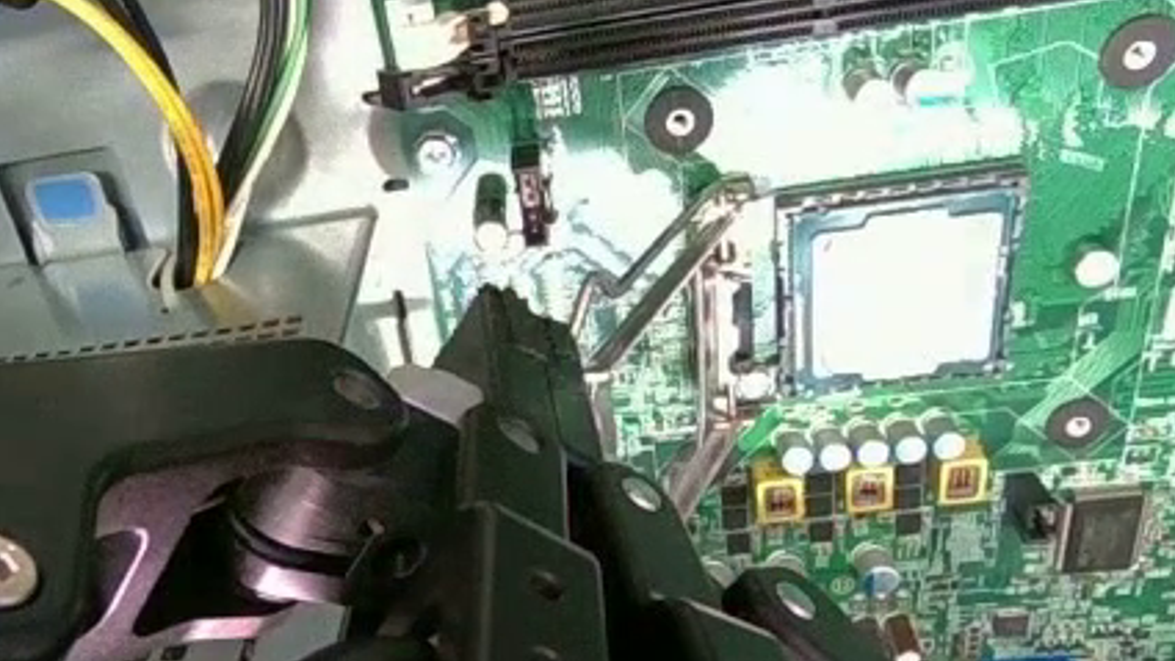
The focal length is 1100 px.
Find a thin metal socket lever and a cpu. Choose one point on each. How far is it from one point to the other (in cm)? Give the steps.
Thin metal socket lever: pixel (659, 291), depth ≈ 21.0 cm
Cpu: pixel (905, 297), depth ≈ 20.1 cm
Gap across the image ≈ 4.4 cm
Depth gap = 21.0 − 20.1 = 0.9 cm
Total distance = √(gap across the image² + depth gap²) = √(4.4² + 0.9²) = 4.5 cm
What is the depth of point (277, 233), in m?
0.217
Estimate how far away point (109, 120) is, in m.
0.210
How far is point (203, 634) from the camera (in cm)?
10.6
